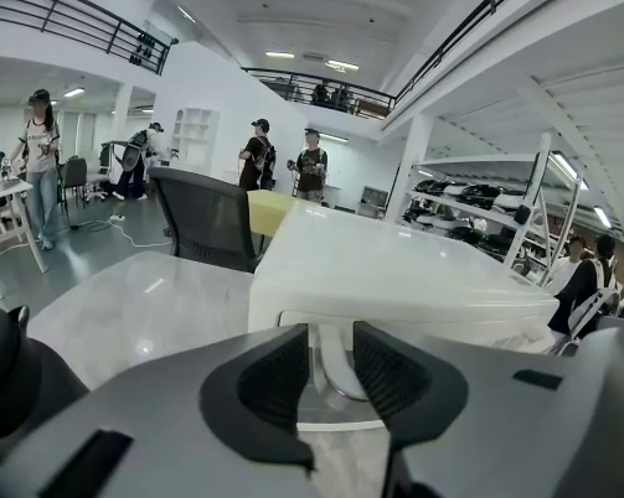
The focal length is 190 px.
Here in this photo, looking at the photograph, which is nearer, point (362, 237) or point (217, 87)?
point (362, 237)

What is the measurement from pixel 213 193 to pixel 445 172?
2.800 m

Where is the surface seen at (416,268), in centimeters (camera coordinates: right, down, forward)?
(8.7, 1.7, 14.4)

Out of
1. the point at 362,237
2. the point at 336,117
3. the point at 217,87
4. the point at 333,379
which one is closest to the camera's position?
the point at 333,379

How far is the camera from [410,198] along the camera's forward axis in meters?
2.547

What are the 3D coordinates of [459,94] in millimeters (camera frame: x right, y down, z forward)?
(1558, -1647, 1260)

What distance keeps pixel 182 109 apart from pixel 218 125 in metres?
0.965

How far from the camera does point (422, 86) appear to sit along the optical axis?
180.0 centimetres

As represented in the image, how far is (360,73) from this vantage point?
4359 millimetres

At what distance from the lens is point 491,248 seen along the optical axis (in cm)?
101.3

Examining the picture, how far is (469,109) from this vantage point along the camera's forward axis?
168.9 cm

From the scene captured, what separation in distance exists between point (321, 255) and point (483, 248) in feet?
5.135

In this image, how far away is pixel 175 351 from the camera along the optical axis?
282 mm

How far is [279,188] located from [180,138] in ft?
8.074

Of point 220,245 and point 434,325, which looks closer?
point 434,325

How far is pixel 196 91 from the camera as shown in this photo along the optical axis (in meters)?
2.787

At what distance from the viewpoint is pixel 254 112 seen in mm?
3064

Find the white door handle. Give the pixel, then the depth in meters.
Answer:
(331, 379), 0.088 meters
